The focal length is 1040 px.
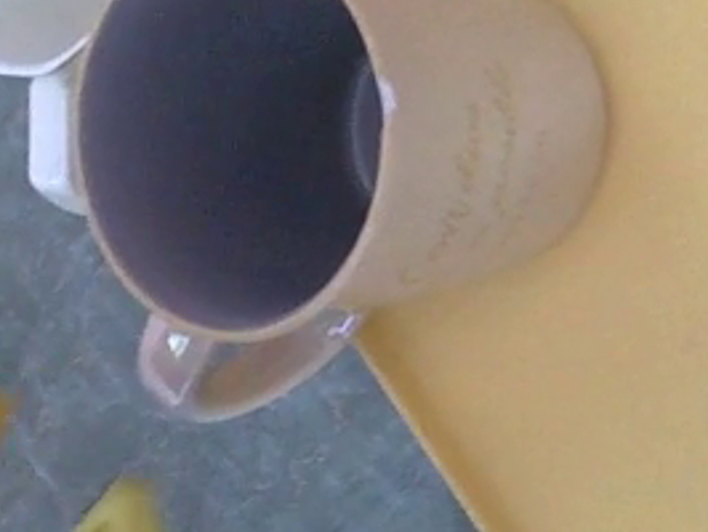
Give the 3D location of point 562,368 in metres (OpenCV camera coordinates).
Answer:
(0.060, 0.030, 0.303)

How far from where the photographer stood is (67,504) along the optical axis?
44.0 cm

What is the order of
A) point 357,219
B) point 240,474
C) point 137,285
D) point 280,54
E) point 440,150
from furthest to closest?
point 240,474 → point 357,219 → point 280,54 → point 137,285 → point 440,150

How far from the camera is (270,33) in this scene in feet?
0.868

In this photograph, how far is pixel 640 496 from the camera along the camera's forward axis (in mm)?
296

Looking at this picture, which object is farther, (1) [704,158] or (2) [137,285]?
(1) [704,158]

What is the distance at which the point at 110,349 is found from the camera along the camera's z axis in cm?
41.3

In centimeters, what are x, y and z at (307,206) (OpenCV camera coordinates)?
(-1.3, -1.7, 29.1)

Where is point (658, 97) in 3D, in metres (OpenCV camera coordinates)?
(0.080, -0.045, 0.278)

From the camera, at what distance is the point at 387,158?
0.192 meters

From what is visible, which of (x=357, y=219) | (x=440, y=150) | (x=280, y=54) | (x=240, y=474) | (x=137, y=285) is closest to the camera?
(x=440, y=150)

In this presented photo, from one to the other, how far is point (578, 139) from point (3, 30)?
0.151 metres

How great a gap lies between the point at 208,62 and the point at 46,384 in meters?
0.230

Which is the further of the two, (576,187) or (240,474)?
(240,474)

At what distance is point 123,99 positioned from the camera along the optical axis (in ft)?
0.786

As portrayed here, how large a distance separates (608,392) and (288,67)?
0.127 meters

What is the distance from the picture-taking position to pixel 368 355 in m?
0.337

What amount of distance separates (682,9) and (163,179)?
0.140m

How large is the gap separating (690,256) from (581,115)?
49 mm

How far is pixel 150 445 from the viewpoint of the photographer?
0.408 metres

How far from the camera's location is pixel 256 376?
270mm

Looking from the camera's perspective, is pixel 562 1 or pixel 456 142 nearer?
pixel 456 142

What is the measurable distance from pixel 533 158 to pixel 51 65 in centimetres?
12.0
